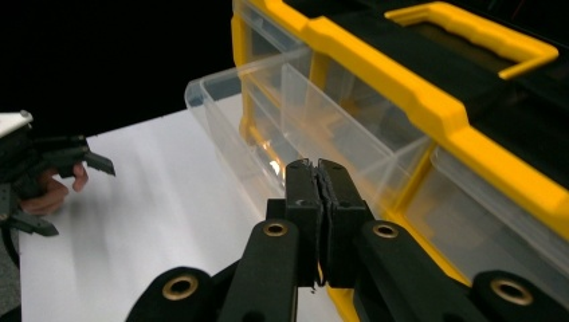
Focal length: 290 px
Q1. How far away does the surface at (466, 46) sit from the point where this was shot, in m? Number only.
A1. 0.243

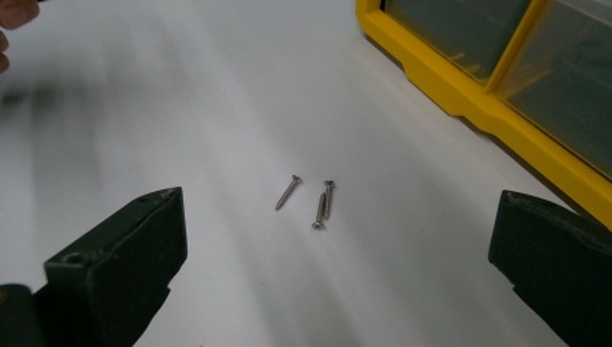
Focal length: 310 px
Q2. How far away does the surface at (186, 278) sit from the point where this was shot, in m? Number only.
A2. 0.174

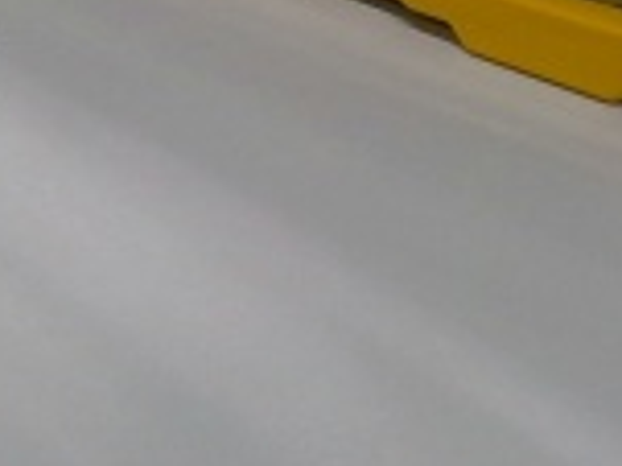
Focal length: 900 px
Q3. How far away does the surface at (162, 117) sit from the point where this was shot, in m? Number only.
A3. 0.267

